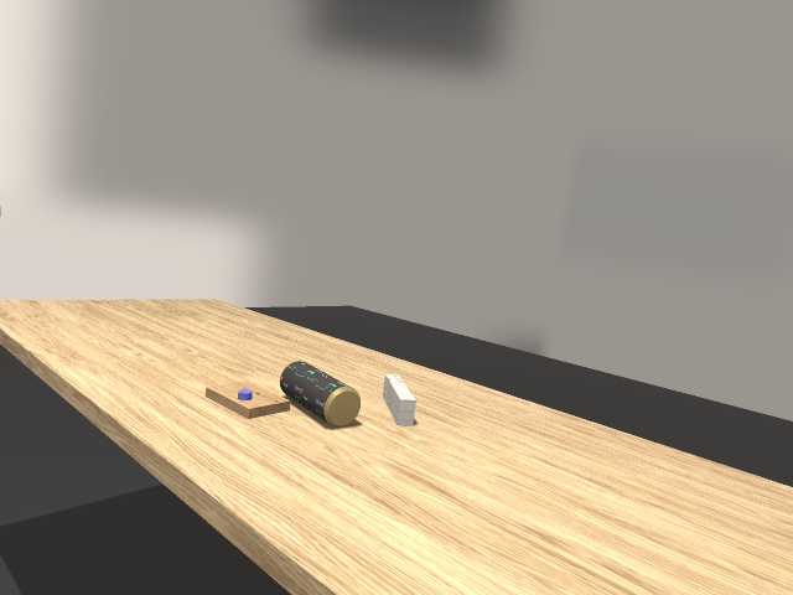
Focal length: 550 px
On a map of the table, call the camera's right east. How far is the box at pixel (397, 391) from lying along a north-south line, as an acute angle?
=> 11°
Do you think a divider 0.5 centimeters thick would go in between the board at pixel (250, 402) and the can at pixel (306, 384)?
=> Yes
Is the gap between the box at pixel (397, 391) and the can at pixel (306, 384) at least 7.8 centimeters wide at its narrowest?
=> No
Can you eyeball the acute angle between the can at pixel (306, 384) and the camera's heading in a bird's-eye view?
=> 38°
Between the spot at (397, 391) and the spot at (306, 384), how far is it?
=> 12.5 centimeters
